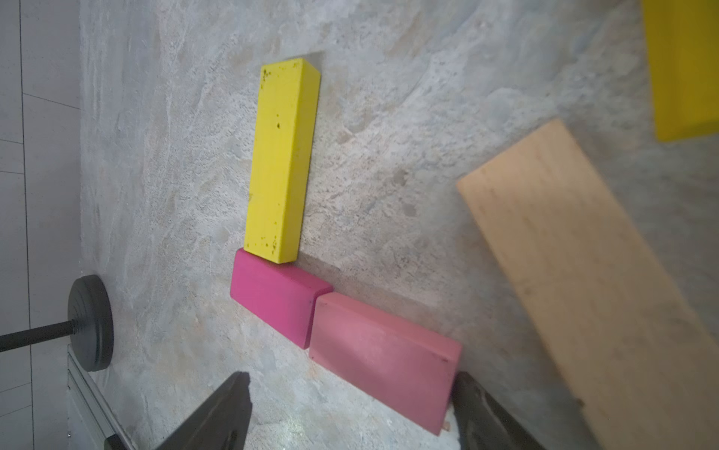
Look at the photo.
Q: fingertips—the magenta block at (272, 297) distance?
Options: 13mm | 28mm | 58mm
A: 58mm
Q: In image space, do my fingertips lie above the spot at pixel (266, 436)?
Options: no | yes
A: yes
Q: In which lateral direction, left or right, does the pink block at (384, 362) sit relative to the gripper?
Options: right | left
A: right
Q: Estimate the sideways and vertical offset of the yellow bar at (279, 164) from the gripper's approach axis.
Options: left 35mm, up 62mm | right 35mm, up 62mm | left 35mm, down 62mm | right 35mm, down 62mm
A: left 35mm, up 62mm
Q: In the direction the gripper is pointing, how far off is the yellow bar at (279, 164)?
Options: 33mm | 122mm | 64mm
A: 64mm
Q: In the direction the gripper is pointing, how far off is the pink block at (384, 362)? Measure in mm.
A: 5mm
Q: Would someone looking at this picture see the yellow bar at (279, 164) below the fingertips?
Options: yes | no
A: no
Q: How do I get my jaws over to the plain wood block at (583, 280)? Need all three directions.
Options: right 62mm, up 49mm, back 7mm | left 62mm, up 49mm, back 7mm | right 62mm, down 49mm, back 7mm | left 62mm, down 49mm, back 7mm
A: right 62mm, up 49mm, back 7mm
